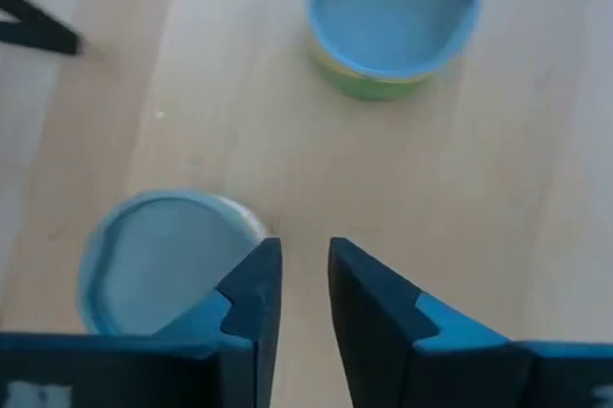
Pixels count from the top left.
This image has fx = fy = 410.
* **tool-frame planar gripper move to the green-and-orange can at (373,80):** right 0.034 meters and up 0.038 meters
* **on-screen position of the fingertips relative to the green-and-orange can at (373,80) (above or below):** below
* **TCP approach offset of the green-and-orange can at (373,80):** 0.075 meters
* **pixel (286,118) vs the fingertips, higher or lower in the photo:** higher
